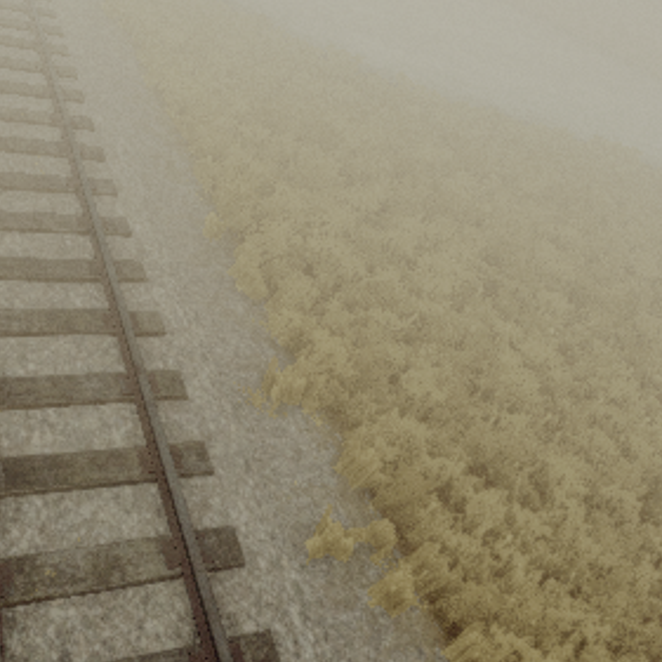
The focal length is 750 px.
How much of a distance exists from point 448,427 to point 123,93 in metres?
8.68

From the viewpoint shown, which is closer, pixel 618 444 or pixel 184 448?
pixel 184 448

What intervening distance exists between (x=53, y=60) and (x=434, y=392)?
9365 mm

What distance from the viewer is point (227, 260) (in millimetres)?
10577

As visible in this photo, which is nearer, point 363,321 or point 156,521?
point 156,521

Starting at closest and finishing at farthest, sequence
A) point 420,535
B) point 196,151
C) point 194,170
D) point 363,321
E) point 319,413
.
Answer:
1. point 420,535
2. point 319,413
3. point 363,321
4. point 194,170
5. point 196,151

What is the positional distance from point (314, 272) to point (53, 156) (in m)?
4.19

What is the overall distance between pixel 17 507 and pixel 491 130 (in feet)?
52.1

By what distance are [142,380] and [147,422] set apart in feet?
1.50

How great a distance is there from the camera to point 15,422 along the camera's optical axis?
6.92 meters

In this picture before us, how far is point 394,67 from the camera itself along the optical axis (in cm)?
2275

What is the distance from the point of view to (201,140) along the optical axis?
1323cm

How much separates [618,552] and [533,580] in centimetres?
130

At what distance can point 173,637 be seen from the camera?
19.3 feet

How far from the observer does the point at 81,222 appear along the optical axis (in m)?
9.58

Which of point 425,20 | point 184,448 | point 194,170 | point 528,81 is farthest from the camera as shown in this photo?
point 425,20

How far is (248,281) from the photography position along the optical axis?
993 centimetres

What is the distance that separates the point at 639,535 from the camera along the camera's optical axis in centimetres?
881

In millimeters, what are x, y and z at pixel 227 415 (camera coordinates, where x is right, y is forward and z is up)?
(-1097, 7972, -859)

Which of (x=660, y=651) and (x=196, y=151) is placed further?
(x=196, y=151)

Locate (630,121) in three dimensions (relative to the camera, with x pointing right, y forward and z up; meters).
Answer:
(10.78, 26.96, 7.67)

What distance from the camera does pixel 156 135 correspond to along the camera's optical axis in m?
12.7
